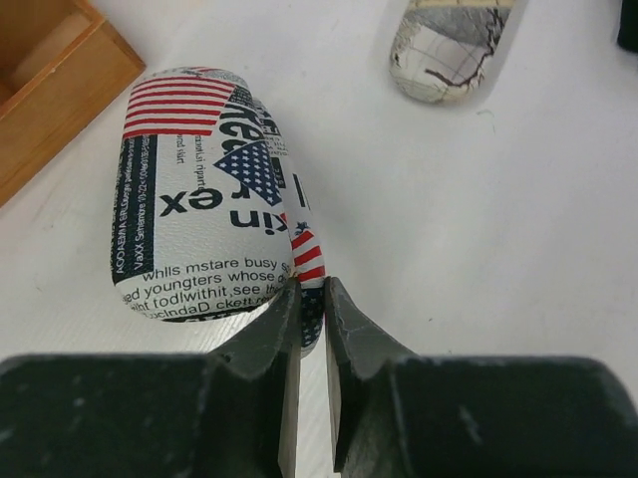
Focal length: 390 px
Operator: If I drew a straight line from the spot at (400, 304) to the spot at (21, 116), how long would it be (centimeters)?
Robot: Best guess: 26.9 cm.
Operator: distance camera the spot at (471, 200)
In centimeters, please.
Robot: Close to 24.0 cm.
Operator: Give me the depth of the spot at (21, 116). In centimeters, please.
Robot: 24.9 cm.
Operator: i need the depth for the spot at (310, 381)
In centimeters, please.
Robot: Roughly 23.0 cm from the viewpoint.
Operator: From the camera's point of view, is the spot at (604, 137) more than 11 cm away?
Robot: yes
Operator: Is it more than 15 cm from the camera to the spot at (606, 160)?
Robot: yes
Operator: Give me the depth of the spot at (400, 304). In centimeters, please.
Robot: About 23.3 cm from the camera.
